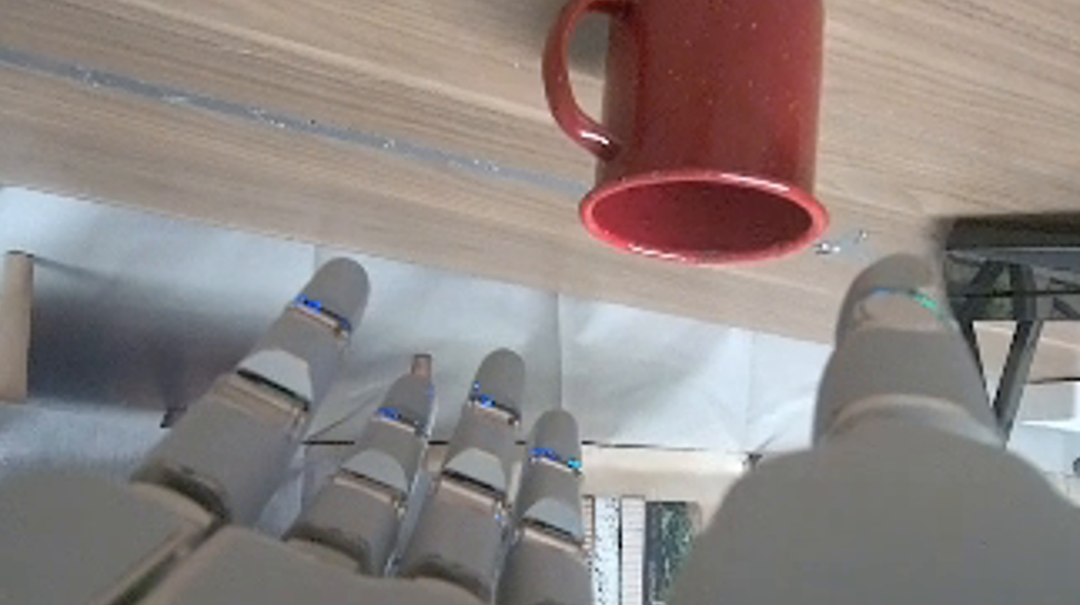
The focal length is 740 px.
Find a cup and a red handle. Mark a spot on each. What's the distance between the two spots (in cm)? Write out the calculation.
Cup: pixel (700, 142), depth ≈ 24.2 cm
Red handle: pixel (603, 1), depth ≈ 26.1 cm
Difference in the image plane ≈ 6.1 cm
Depth difference = 26.1 - 24.2 = 1.9 cm
Straight-line distance = √(difference in the image plane² + depth difference²) = √(6.1² + 1.9²) = 6.4 cm
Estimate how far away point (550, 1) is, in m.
0.295
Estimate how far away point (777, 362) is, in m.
0.839
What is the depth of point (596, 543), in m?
0.742
